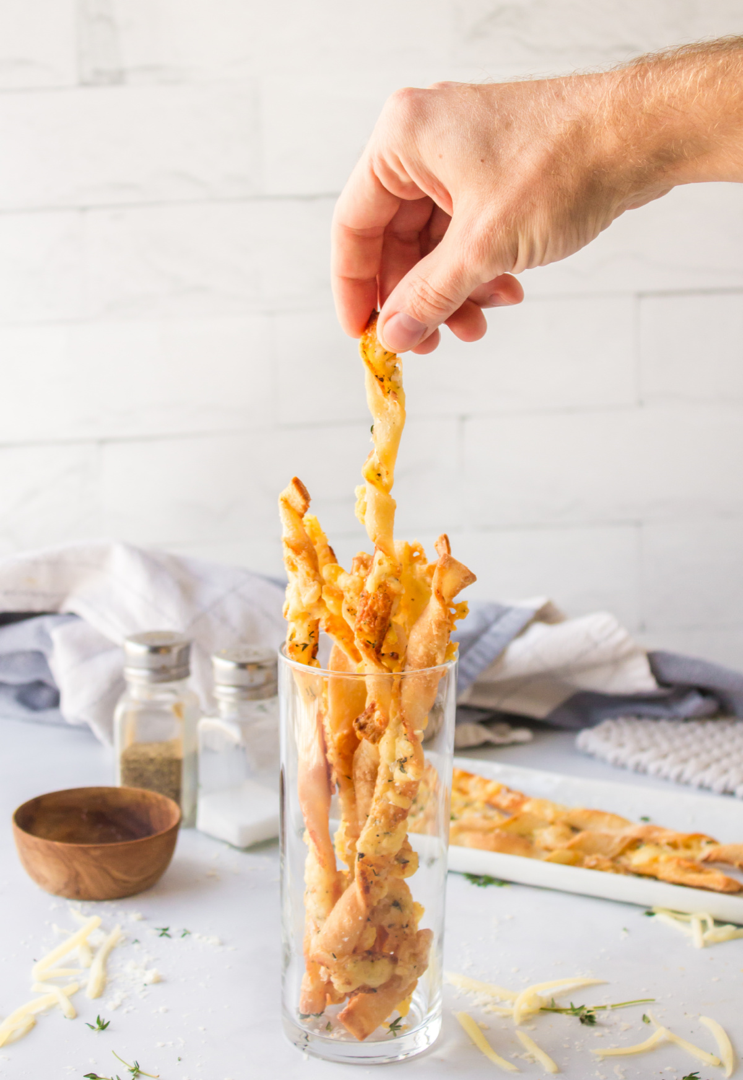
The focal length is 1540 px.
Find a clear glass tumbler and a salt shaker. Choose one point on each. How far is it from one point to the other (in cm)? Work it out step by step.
Clear glass tumbler: pixel (363, 859), depth ≈ 55.0 cm
Salt shaker: pixel (240, 750), depth ≈ 76.4 cm
Gap across the image ≈ 6.3 cm
Depth gap = 76.4 - 55.0 = 21.4 cm
Total distance = √(gap across the image² + depth gap²) = √(6.3² + 21.4²) = 22.3 cm
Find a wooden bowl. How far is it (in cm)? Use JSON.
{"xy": [97, 839], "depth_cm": 71.1}
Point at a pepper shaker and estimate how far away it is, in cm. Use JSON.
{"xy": [159, 719], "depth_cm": 77.9}
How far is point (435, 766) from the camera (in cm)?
57.2
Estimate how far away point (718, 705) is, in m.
0.948
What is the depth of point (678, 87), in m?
0.585
